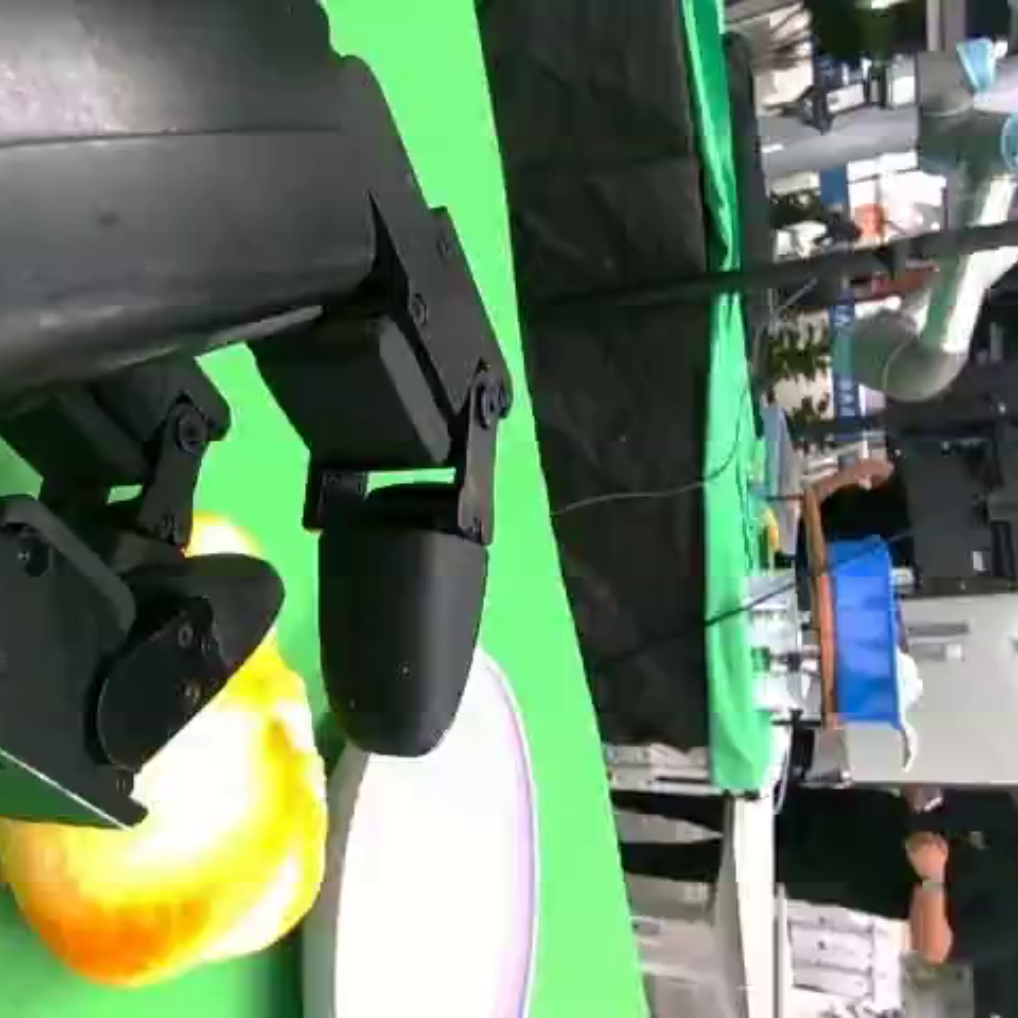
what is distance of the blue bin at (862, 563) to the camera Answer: about 112.0 cm
